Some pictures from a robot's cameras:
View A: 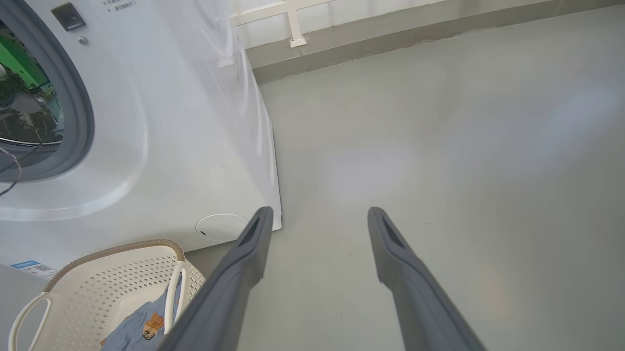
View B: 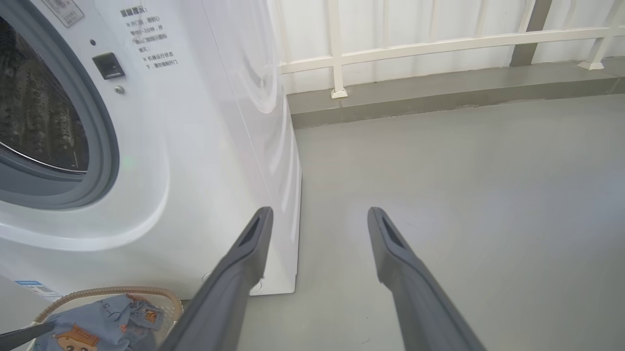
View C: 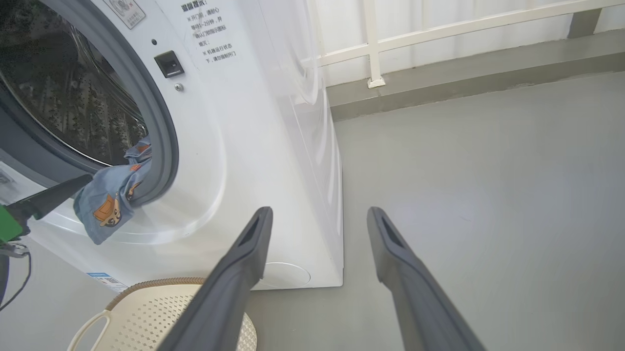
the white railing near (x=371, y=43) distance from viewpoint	85.3 centimeters
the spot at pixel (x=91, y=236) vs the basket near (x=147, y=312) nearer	the spot at pixel (x=91, y=236)
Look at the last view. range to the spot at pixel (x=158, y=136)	28.0 centimeters
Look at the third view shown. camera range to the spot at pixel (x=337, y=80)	103.1 centimeters
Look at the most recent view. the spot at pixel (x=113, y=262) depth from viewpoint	46.3 centimeters
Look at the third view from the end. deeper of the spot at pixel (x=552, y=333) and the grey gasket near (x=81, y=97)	the spot at pixel (x=552, y=333)
